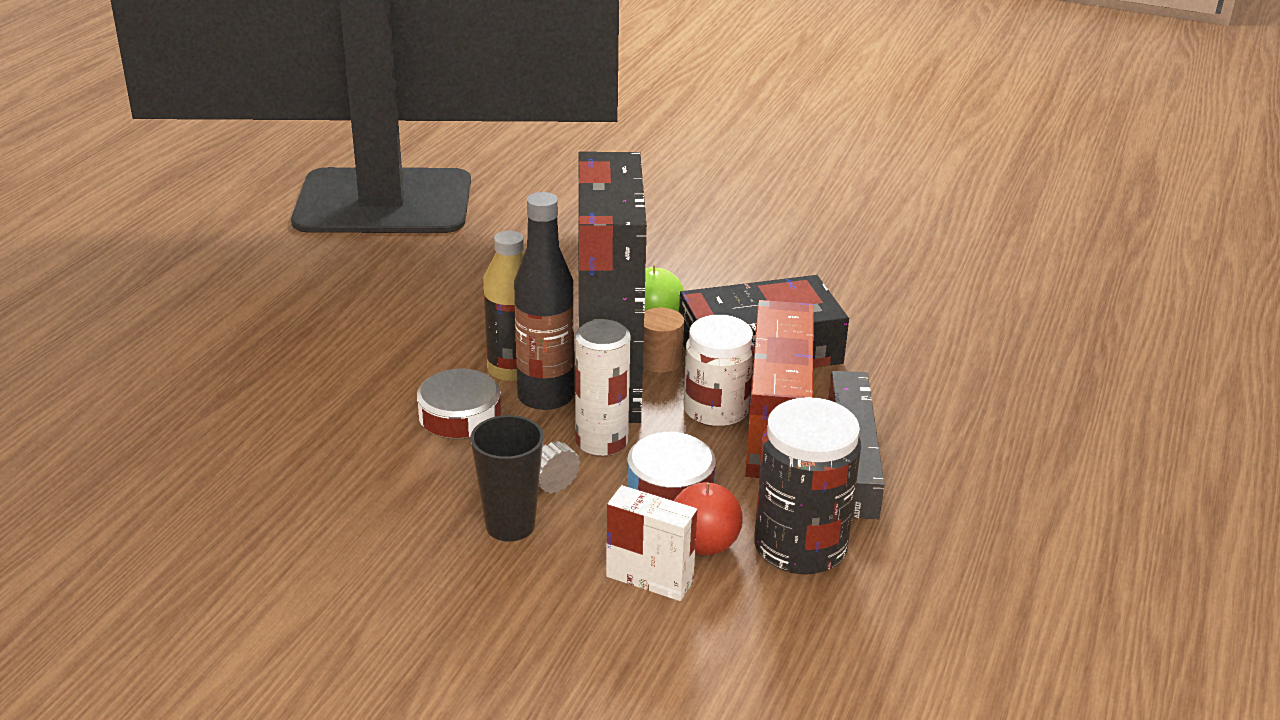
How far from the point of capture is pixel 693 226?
1854mm

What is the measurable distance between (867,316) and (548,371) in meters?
0.41

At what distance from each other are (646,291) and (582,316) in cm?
19.9

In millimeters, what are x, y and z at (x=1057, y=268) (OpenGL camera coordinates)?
(516, 113, -1783)

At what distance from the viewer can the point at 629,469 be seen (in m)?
1.38

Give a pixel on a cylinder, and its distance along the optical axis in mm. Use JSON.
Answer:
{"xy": [663, 340], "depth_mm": 1550}

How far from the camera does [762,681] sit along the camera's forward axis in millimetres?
1195

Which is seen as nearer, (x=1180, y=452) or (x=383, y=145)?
(x=1180, y=452)

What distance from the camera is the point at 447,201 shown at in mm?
1876

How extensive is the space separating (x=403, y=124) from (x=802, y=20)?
0.78m

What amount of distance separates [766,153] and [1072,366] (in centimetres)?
61.1

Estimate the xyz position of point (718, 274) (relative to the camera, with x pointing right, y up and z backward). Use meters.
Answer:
(0.095, 0.104, -1.753)

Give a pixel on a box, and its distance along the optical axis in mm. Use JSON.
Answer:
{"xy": [778, 367], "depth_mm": 1405}

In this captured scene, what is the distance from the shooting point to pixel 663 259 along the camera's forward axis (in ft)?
5.84

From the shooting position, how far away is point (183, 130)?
2062mm

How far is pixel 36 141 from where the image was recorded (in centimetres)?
202.2

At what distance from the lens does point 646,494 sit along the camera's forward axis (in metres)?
1.26

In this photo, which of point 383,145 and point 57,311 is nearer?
point 57,311

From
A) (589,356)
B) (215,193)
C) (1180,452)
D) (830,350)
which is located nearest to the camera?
(589,356)
